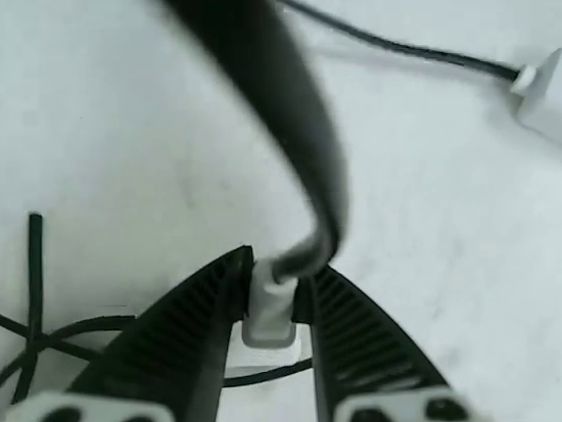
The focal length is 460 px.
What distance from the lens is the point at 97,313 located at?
6.77 inches

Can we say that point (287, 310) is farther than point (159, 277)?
No

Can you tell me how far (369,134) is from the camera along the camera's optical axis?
0.19 meters

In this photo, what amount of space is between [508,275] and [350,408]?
0.12m

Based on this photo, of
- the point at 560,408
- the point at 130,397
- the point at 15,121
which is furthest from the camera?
the point at 15,121

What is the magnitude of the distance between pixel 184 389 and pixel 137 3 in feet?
0.57

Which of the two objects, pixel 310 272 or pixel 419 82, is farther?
pixel 419 82

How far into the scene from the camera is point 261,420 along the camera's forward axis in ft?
0.54

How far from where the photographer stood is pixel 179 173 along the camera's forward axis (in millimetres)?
184

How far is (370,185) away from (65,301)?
12.4cm

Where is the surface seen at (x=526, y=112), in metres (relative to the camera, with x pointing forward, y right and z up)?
(0.181, 0.098, 0.039)

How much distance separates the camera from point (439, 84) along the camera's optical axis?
0.19m

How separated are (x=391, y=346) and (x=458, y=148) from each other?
0.12 metres

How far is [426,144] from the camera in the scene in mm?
187

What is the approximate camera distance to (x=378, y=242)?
0.585 ft

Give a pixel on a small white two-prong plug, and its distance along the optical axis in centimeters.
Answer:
[266, 321], 12.8 centimeters

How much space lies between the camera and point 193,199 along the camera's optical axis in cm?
18.2

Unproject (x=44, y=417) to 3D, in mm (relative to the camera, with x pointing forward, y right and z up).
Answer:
(74, -37, -32)
